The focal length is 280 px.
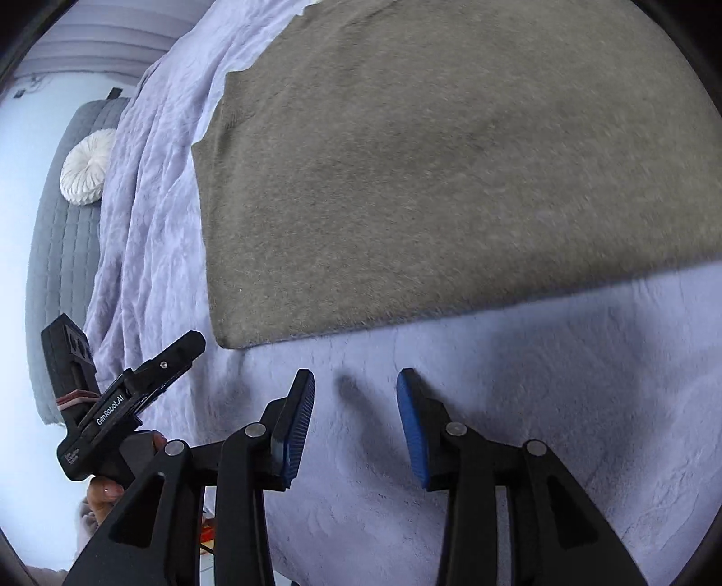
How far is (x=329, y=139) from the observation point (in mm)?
123

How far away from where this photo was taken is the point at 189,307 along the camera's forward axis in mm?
241

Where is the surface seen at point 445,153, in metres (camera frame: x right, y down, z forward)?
(0.036, -0.061, 0.094)

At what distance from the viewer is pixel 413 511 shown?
0.327ft

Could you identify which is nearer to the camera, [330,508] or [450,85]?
[450,85]

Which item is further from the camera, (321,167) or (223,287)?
(223,287)

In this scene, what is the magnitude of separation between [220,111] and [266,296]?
0.679ft

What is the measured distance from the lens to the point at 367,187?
0.377 ft

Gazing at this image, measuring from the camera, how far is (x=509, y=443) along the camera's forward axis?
80 millimetres

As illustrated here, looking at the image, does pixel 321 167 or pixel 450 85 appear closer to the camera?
pixel 450 85

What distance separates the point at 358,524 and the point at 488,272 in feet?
0.462

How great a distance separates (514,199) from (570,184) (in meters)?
0.023

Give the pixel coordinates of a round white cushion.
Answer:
(88, 166)

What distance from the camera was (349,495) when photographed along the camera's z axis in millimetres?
121

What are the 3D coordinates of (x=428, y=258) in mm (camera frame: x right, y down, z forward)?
(28, -18, 102)

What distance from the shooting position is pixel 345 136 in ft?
0.386

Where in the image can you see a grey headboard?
(58, 253)

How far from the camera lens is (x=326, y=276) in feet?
0.426

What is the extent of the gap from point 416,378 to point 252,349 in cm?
11.6
